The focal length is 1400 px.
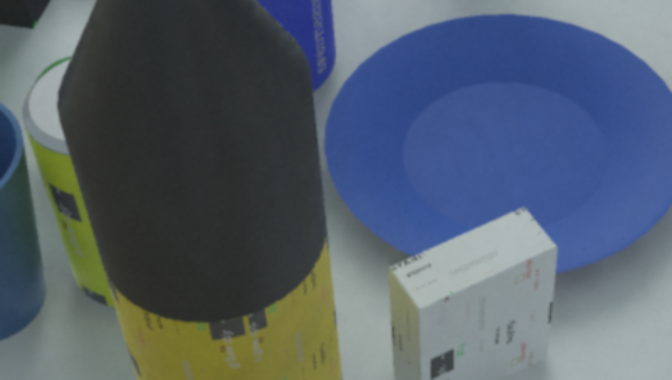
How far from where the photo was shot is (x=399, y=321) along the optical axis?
635 mm

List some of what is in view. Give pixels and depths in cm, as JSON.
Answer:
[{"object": "plate", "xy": [507, 136], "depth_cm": 78.0}]

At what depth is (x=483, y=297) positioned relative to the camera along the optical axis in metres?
0.62

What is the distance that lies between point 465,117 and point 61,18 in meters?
0.26

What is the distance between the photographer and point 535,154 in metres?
0.77

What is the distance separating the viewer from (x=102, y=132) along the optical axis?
0.46 metres

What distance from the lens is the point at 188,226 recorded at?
47.7 centimetres

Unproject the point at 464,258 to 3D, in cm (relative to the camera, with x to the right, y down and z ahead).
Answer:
(5.7, 3.0, 61.8)

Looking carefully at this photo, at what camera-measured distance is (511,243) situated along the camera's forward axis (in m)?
0.62

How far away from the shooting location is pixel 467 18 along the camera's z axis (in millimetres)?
826

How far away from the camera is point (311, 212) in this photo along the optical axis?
51.3cm

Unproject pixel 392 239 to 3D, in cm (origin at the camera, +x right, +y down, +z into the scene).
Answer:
(2.9, 2.5, 71.6)
